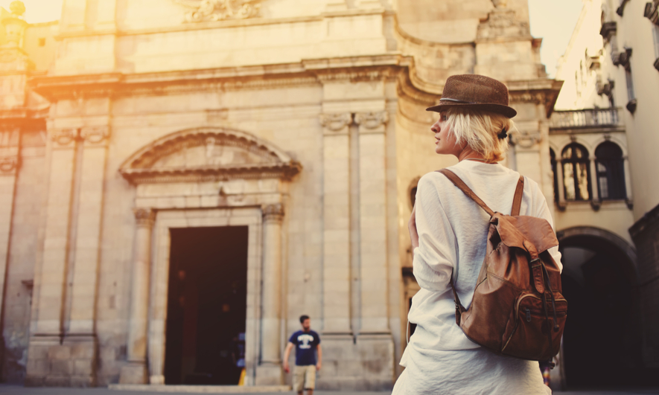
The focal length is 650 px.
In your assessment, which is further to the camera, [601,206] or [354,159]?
[601,206]

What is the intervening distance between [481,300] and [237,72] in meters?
19.1

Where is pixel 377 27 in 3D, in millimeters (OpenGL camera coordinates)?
(1521, 5335, -20299)

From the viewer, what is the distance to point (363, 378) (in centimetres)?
1777

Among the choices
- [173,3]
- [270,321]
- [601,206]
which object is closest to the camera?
[270,321]

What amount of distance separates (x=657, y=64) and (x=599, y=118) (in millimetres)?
6655

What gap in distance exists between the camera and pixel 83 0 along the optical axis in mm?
22612

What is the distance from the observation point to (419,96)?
21.3m

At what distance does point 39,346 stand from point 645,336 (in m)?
22.1

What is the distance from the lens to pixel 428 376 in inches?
89.2

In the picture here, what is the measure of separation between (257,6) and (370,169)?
7070mm

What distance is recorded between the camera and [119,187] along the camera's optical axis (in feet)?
68.4

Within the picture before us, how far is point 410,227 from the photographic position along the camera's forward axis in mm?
2604

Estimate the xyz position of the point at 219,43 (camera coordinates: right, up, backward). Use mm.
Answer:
(-3641, 5093, -21358)

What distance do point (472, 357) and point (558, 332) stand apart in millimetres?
292

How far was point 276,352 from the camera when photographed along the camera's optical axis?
60.8 ft

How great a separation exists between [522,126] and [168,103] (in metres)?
11.6

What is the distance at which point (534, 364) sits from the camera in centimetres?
231

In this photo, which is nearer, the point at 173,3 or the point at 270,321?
the point at 270,321

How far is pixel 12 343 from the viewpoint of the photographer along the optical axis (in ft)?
75.9

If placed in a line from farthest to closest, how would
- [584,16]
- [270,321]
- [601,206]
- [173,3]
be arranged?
[584,16] > [601,206] > [173,3] > [270,321]

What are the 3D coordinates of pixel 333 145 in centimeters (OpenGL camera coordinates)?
(11, 159, -1980)

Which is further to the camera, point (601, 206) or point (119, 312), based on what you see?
point (601, 206)
